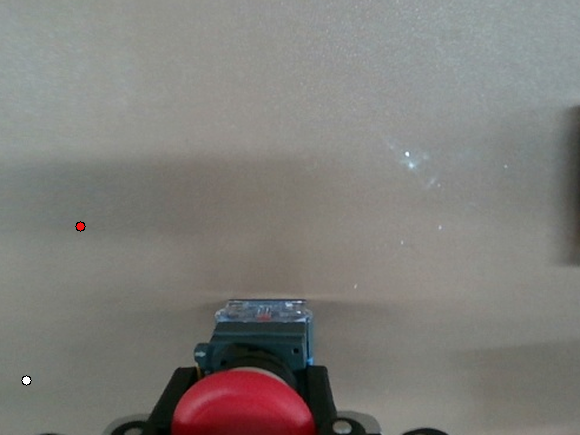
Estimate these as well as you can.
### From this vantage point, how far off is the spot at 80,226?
The spot at 80,226 sits about 7.1 inches away.

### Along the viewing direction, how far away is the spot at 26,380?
The camera is 7.7 inches from the spot at 26,380.

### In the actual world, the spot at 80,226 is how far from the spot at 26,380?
Approximately 3.0 inches.

